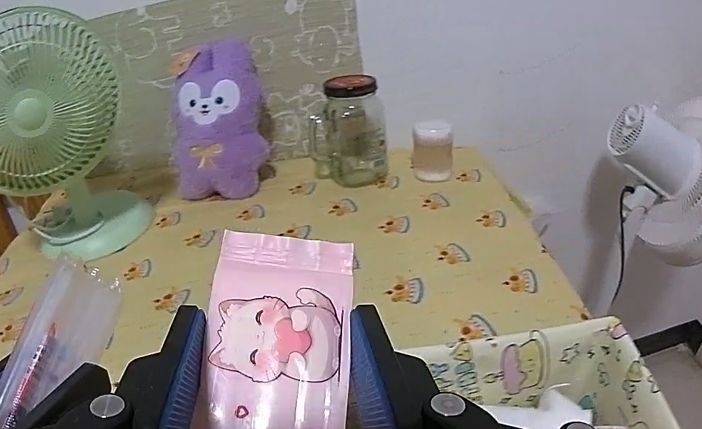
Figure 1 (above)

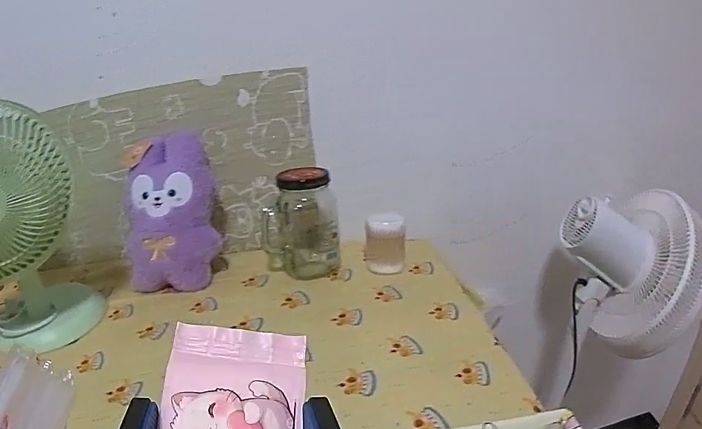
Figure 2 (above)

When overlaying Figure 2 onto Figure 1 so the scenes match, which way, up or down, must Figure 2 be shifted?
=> Up
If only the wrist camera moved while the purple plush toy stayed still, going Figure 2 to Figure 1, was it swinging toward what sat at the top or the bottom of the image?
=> The bottom
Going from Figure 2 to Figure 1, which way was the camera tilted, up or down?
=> Down
